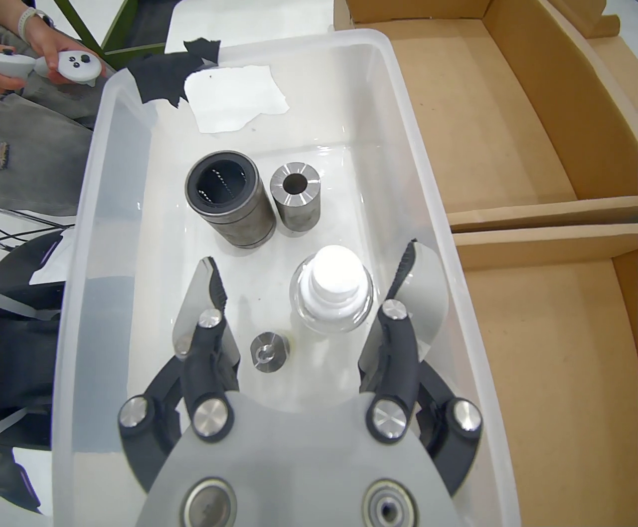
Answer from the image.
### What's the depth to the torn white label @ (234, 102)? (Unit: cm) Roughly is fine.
About 19 centimetres

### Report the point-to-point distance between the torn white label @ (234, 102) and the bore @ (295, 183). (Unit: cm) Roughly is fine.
About 8 centimetres

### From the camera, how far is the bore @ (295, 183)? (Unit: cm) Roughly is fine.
About 18 centimetres

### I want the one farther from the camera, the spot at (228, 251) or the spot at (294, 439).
The spot at (228, 251)

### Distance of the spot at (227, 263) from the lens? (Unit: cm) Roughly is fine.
About 22 centimetres

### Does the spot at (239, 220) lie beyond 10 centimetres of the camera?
Yes

